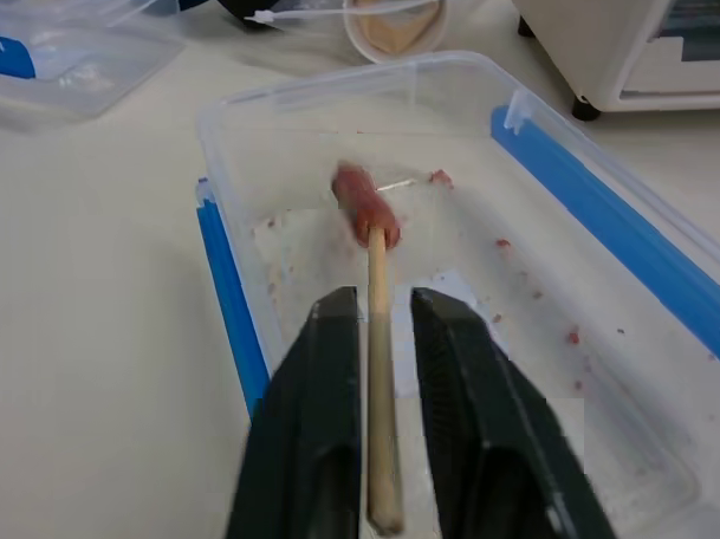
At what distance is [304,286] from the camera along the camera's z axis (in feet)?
0.720

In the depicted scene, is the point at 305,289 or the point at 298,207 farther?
the point at 298,207

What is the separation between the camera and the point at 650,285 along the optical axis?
169 millimetres

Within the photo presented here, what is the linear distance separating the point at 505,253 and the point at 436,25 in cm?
21.4

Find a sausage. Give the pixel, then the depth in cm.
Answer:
(364, 200), 18.8 cm

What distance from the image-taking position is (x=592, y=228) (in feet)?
0.619

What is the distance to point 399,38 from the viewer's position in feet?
1.173

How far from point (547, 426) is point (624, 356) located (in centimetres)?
15.0

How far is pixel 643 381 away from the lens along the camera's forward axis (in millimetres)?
181

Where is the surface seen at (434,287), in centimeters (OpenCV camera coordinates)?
(3.4, 0.8, 21.4)

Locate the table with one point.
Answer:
(98,338)

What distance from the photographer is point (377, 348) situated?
9.7 centimetres

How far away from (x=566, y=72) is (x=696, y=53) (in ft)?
0.238

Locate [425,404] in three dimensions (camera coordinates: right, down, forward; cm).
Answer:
(1.1, 2.4, 8.3)

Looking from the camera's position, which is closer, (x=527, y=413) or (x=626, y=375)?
(x=527, y=413)

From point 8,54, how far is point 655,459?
46.2 centimetres

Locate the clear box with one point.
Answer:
(594,326)

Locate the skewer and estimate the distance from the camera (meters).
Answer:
[378,371], 0.089 meters

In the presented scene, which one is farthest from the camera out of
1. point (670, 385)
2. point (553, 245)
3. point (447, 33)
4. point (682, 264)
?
point (447, 33)

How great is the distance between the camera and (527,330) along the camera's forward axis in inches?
7.77

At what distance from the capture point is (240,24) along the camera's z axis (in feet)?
1.366
